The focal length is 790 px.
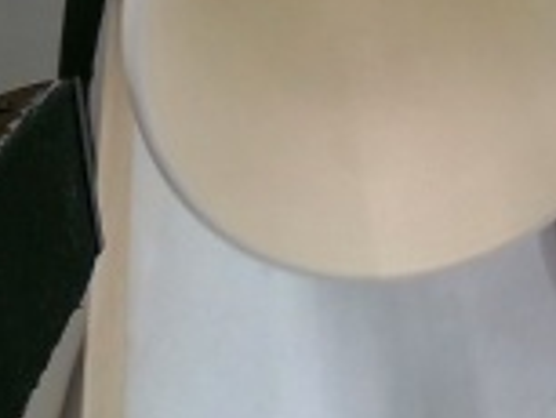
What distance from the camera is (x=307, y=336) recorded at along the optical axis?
244 mm

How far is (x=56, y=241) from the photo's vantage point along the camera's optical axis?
0.297 feet

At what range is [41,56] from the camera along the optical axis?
137.8 cm

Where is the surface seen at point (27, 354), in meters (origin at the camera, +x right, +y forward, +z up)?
(-0.026, 0.084, -0.015)

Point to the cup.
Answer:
[397, 1]

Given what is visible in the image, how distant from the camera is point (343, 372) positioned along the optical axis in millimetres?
235

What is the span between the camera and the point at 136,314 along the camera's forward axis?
25.7 centimetres

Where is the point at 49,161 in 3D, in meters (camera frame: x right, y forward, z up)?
(-0.025, 0.089, 0.005)

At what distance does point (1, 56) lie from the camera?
1391 millimetres

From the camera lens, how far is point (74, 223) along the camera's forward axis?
0.09 m

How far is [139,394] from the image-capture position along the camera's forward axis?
0.24 meters
